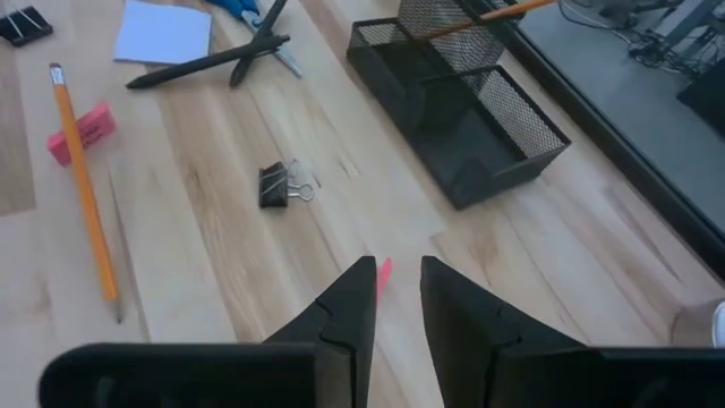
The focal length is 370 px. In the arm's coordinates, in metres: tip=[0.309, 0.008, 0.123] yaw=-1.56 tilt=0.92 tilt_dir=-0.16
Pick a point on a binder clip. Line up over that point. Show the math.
Binder clip: at (278, 175)
Where the gripper would land: (329, 349)
Offset right in the picture ≈ -0.047 m
Offset up in the picture ≈ 0.122 m
Picture right, in the arm's axes = (cos(yaw), sin(yaw)) = (cos(-1.56), sin(-1.56)) = (0.011, -1.000)
Picture up, in the arm's axes = (-sin(yaw), cos(yaw)) = (1.000, 0.011)
Move = offset right × picture right + offset up × picture up = -0.047 × (0.011, -1.000) + 0.122 × (1.000, 0.011) = (0.121, 0.048) m
Target = tip + move = (0.309, 0.008) + (0.121, 0.048) = (0.430, 0.056) m
Distance to move = √(0.121² + 0.048²) = 0.130 m
Lined up before moving (within 0.02 m)? 0.130 ≥ 0.02, so no
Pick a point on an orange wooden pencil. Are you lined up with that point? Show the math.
Orange wooden pencil: at (102, 254)
Where the gripper would land: (329, 349)
Offset right in the picture ≈ -0.143 m
Offset up in the picture ≈ 0.048 m
Picture right, in the arm's axes = (cos(yaw), sin(yaw)) = (cos(-1.56), sin(-1.56)) = (0.011, -1.000)
Picture up, in the arm's axes = (-sin(yaw), cos(yaw)) = (1.000, 0.011)
Move = offset right × picture right + offset up × picture up = -0.143 × (0.011, -1.000) + 0.048 × (1.000, 0.011) = (0.046, 0.144) m
Target = tip + move = (0.309, 0.008) + (0.046, 0.144) = (0.355, 0.152) m
Distance to move = √(0.046² + 0.144²) = 0.151 m
Lined up (within 0.02 m)? 0.151 ≥ 0.02, so no
